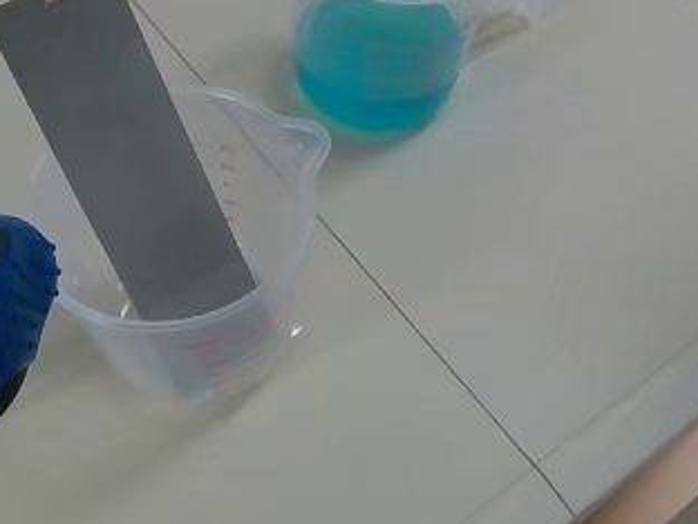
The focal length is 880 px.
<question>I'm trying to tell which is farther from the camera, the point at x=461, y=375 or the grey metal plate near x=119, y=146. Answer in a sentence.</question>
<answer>Looking at the point at x=461, y=375 and the grey metal plate near x=119, y=146, the one further back is the point at x=461, y=375.</answer>
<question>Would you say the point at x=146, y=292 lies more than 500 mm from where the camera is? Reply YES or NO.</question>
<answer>NO.</answer>
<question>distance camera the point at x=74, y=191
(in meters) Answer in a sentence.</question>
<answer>Relative to the camera, the point at x=74, y=191 sits at a depth of 0.290 m.</answer>
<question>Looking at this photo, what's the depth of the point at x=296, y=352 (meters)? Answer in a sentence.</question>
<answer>The point at x=296, y=352 sits 0.344 m from the camera.</answer>
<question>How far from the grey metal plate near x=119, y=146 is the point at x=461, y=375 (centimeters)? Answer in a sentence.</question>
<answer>The actual distance between the point at x=461, y=375 and the grey metal plate near x=119, y=146 is close to 15.4 cm.</answer>
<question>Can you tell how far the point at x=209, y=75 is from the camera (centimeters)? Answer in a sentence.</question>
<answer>The z-distance from the camera to the point at x=209, y=75 is 41.9 cm.</answer>
